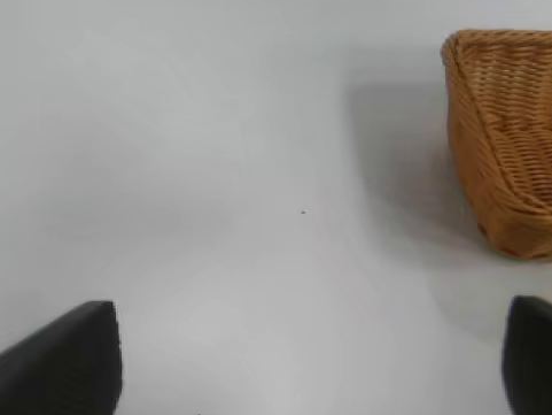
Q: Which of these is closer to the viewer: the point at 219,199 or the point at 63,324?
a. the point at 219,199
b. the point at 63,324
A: b. the point at 63,324
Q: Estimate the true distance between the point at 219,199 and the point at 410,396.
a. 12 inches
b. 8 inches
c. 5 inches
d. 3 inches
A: b. 8 inches
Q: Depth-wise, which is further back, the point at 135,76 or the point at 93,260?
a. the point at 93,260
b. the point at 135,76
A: b. the point at 135,76
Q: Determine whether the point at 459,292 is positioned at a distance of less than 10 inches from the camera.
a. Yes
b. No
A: b. No
